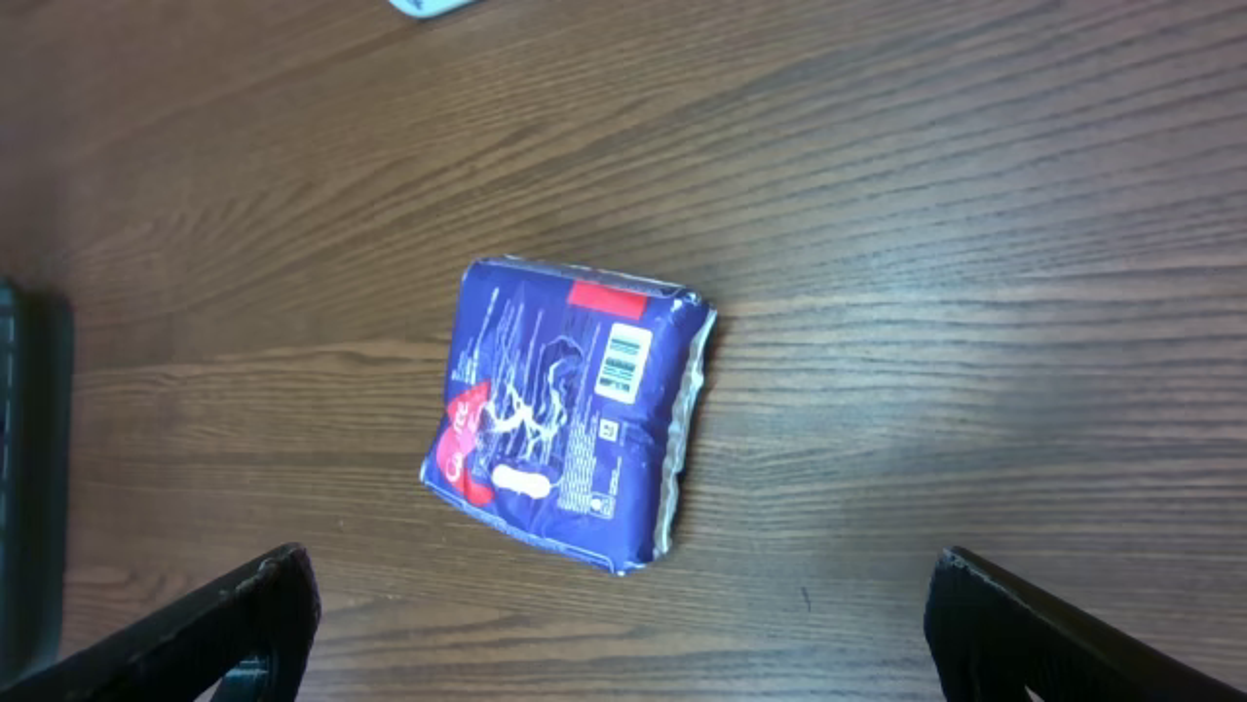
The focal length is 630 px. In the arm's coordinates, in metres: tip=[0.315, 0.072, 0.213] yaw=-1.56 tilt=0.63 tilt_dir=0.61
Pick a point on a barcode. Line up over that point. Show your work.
Barcode: at (630, 340)
Where the gripper would land: (800, 456)
Error right in the image ≈ -0.066 m
Error up in the image ≈ 0.054 m
Image right, in the arm's axes = (cos(yaw), sin(yaw)) = (cos(-1.56), sin(-1.56)) = (0.011, -1.000)
Image up, in the arm's axes = (-sin(yaw), cos(yaw)) = (1.000, 0.011)
Move = error right × image right + error up × image up = -0.066 × (0.011, -1.000) + 0.054 × (1.000, 0.011) = (0.053, 0.067) m
New position = tip + move = (0.315, 0.072) + (0.053, 0.067) = (0.368, 0.139) m
Distance to move = √(0.053² + 0.067²) = 0.085 m
Lined up before moving (within 0.02 m)? 0.085 ≥ 0.02, so no
